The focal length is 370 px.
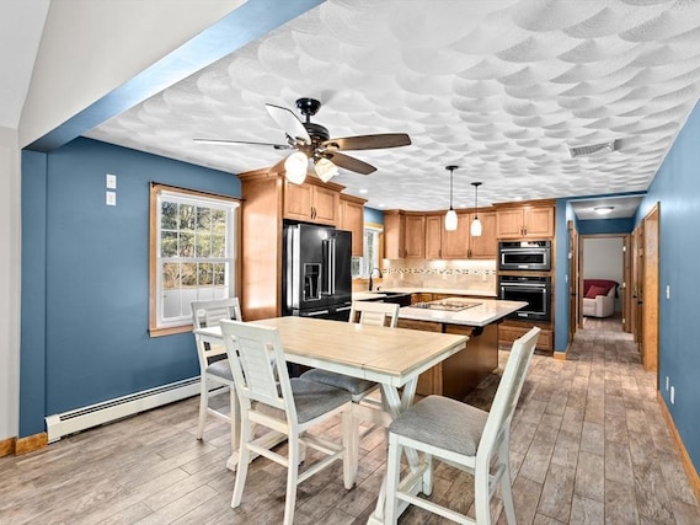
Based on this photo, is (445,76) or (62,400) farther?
(62,400)

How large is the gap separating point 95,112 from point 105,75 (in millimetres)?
286

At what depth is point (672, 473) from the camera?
7.79 ft

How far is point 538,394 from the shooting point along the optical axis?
3.84 m

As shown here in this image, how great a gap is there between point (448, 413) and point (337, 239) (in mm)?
3103

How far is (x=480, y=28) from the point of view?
1591 mm

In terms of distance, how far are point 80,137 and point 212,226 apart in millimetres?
1395

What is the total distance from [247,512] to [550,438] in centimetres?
230

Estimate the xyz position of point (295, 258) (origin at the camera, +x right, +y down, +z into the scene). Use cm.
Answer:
(-59, -4, 409)

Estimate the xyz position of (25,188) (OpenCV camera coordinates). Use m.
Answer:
(-2.35, -0.54, 2.74)

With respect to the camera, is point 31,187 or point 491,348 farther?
point 491,348

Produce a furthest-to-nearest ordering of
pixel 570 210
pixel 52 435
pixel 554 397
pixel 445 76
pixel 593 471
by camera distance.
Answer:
pixel 570 210 → pixel 554 397 → pixel 52 435 → pixel 593 471 → pixel 445 76

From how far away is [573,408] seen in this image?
11.3 feet

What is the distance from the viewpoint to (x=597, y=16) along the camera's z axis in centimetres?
149

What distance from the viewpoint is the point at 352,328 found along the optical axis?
2692 millimetres

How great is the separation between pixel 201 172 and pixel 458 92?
281 cm

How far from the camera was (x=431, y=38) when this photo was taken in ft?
5.48

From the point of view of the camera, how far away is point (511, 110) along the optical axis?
2399 millimetres

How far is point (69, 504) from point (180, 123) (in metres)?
2.51

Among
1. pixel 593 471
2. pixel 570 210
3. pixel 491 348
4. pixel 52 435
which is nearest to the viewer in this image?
pixel 593 471

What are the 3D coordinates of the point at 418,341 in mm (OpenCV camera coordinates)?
(422, 479, 2240)

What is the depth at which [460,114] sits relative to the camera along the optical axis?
8.27 feet

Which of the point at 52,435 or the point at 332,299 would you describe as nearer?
the point at 52,435
